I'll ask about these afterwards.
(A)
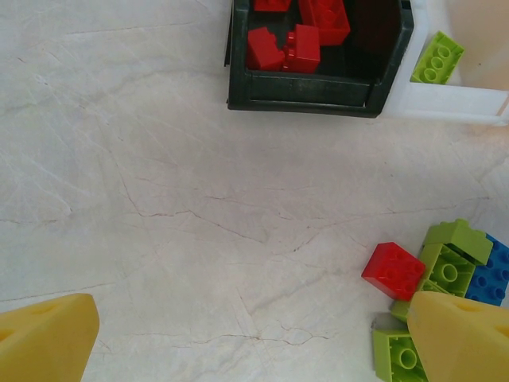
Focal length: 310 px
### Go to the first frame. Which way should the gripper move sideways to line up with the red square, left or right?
Right.

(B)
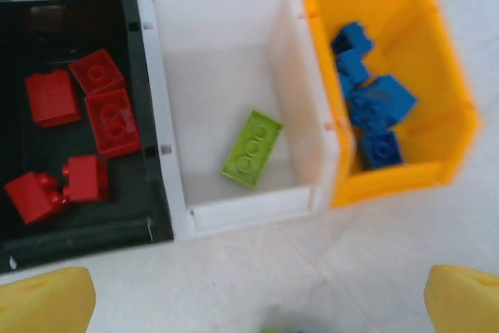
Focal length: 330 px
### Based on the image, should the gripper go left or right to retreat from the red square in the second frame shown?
Right.

